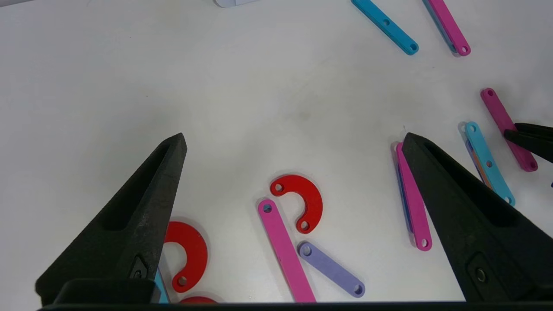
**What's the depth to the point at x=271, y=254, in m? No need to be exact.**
0.30

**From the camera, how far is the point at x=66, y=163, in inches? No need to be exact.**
11

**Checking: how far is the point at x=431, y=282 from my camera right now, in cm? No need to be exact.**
32

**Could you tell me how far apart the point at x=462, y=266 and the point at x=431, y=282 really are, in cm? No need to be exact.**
29

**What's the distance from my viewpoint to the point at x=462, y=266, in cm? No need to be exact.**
9

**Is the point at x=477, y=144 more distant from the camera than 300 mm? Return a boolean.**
true

